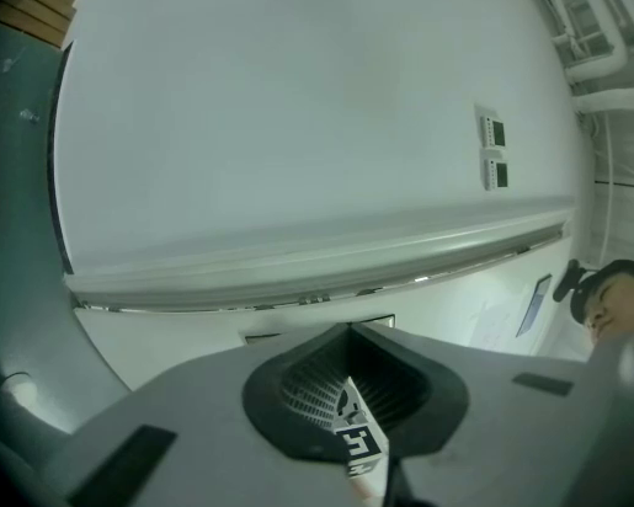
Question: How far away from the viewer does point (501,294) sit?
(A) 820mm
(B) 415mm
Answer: (B)

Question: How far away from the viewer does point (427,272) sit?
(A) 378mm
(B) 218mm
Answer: (A)

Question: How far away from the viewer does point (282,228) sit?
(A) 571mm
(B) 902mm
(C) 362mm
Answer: (C)

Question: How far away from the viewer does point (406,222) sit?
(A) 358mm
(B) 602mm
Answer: (A)

